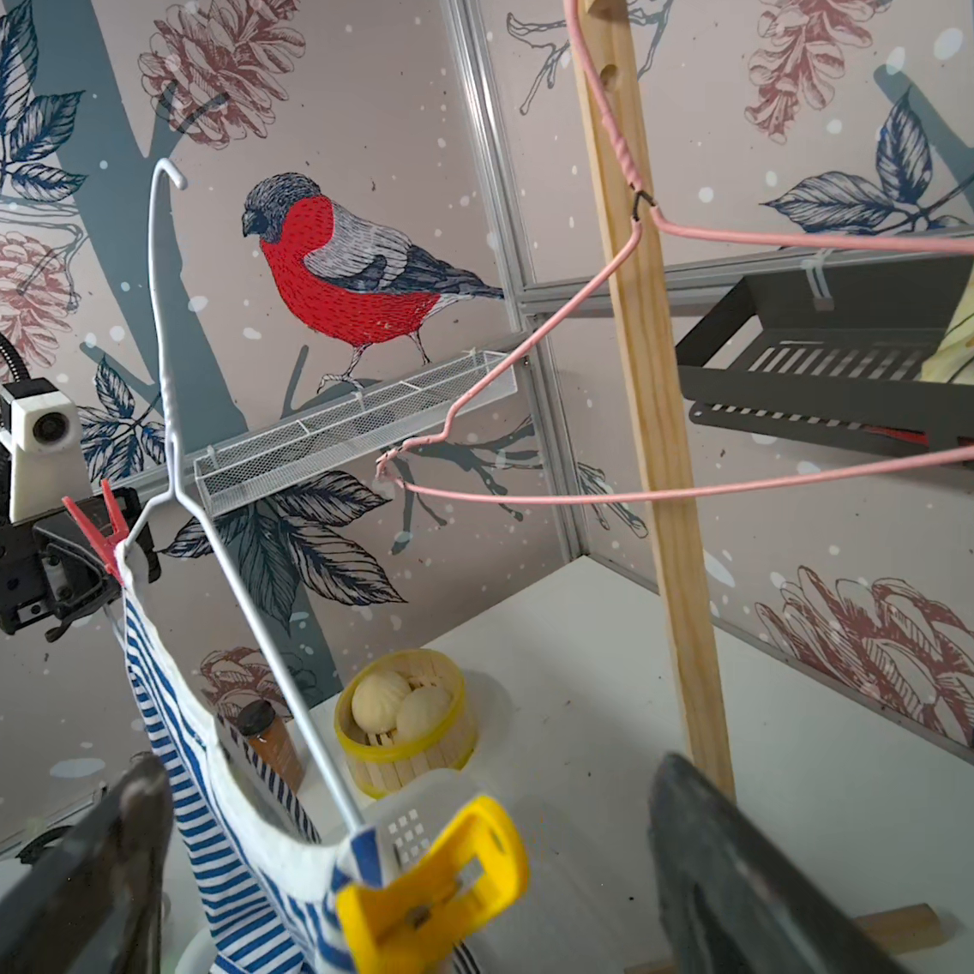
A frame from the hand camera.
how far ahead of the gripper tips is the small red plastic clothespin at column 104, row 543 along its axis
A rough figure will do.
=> About 0.20 metres.
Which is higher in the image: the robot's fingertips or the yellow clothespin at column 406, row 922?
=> The robot's fingertips.
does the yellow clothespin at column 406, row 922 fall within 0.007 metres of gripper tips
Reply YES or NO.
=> NO.
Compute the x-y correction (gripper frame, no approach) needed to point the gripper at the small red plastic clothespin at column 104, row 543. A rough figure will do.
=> 0.17 metres to the left; 0.10 metres down.
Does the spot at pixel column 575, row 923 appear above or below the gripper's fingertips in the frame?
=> Below.
